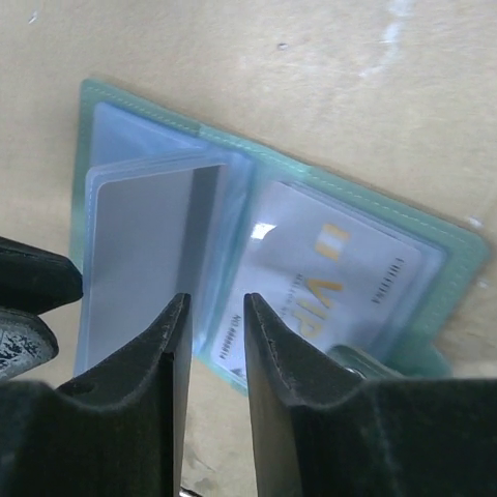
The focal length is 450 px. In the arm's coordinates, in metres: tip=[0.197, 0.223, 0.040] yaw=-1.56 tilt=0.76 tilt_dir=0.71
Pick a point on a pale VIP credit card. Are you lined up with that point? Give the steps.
Pale VIP credit card: at (330, 269)
Where the gripper would land if it went straight down: (260, 272)
Error right in the image ≈ 0.028 m
Error up in the image ≈ 0.007 m
Image right, in the arm's axes = (cos(yaw), sin(yaw)) = (cos(-1.56), sin(-1.56)) = (0.011, -1.000)
Image up, in the arm's axes = (-sin(yaw), cos(yaw)) = (1.000, 0.011)
Move = error right · image right + error up · image up = 0.028 · (0.011, -1.000) + 0.007 · (1.000, 0.011) = (0.007, -0.028) m
New position = tip + move = (0.197, 0.223) + (0.007, -0.028) = (0.204, 0.195) m
Length of the move = √(0.007² + (-0.028)²) = 0.029 m
Lined up (within 0.02 m)? 0.029 ≥ 0.02, so no
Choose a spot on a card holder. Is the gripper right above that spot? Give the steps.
Card holder: at (211, 220)
Where the gripper would land if it went straight down: (260, 272)
Error right in the image ≈ -0.017 m
Error up in the image ≈ 0.020 m
Image right, in the arm's axes = (cos(yaw), sin(yaw)) = (cos(-1.56), sin(-1.56)) = (0.011, -1.000)
Image up, in the arm's axes = (-sin(yaw), cos(yaw)) = (1.000, 0.011)
Move = error right · image right + error up · image up = -0.017 · (0.011, -1.000) + 0.020 · (1.000, 0.011) = (0.020, 0.017) m
New position = tip + move = (0.197, 0.223) + (0.020, 0.017) = (0.217, 0.240) m
Length of the move = √(0.020² + 0.017²) = 0.026 m
Lined up (within 0.02 m)? 0.026 ≥ 0.02, so no
